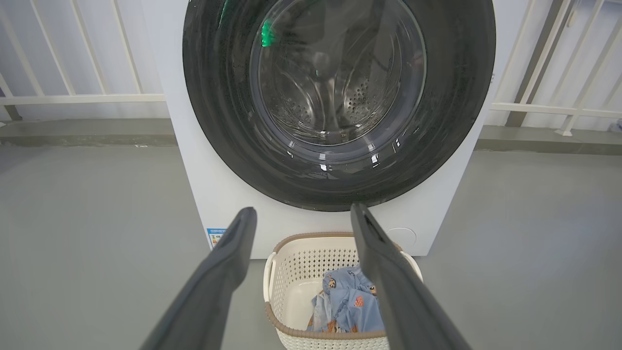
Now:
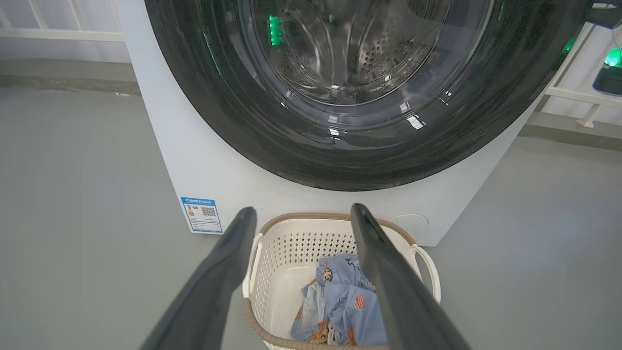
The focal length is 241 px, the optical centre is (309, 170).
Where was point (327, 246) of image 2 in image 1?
[331, 261]
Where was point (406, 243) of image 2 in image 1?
hidden
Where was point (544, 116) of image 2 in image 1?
[525, 130]
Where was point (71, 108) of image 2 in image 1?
[97, 161]
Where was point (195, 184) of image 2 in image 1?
[218, 216]
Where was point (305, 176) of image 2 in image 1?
[306, 202]
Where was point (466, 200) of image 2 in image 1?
[442, 210]
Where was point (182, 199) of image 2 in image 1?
[208, 230]
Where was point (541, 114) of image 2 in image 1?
[522, 129]
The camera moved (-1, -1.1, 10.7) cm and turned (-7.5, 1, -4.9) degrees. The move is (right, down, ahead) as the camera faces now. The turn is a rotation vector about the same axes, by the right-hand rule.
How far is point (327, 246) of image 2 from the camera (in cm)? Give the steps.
In image 1: (331, 261)
Lens distortion: small
Without the rotation = (331, 261) rotated by (7.5, -1, 4.9) degrees = (320, 228)
Parallax in y = 228 − 246 = -18 px
Pixels from centre = 228 − 170 = 58 px
Depth = (focal length × move down − pixels from centre × move ahead) ÷ parallax = (241 × (-1.1) − 58 × 10.7) ÷ (-18) = (-265.1 − 620.6) ÷ (-18) = -885.7 ÷ (-18) = 49.2 cm
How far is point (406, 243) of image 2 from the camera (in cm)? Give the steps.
In image 1: hidden, so can't triangulate
Depth by eye ≈ 43.3 cm
